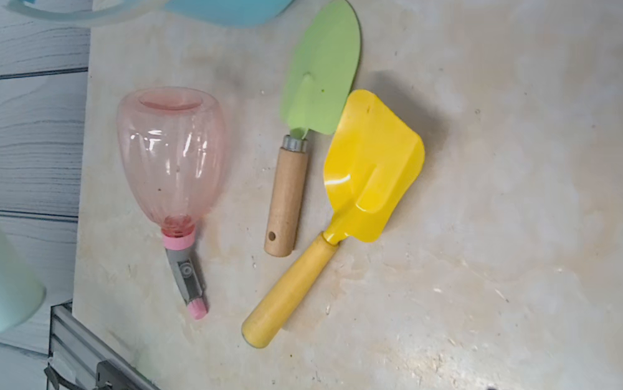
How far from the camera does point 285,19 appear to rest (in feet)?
1.111

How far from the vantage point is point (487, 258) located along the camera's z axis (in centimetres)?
22.6

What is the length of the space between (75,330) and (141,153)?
42.5 cm

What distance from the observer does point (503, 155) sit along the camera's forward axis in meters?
0.217

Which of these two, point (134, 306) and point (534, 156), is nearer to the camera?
point (534, 156)

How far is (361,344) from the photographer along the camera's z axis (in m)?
0.292

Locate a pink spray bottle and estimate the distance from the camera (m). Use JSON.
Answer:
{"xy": [171, 154], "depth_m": 0.346}

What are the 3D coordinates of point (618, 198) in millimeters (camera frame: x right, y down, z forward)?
(143, 2, 180)

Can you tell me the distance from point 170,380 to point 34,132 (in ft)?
1.321

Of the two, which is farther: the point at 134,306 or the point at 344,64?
the point at 134,306

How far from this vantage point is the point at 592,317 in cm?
19.1

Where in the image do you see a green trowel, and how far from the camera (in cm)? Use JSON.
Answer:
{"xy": [323, 75], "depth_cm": 30.2}

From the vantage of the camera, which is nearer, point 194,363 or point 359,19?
point 359,19

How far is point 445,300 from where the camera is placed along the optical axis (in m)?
0.245

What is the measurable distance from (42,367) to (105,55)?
1.500 ft

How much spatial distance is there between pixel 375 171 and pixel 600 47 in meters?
0.135

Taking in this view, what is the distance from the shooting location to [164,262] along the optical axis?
479 millimetres

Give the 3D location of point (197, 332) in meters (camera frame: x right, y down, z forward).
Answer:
(-0.107, 0.123, 0.434)

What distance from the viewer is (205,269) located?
0.424 metres
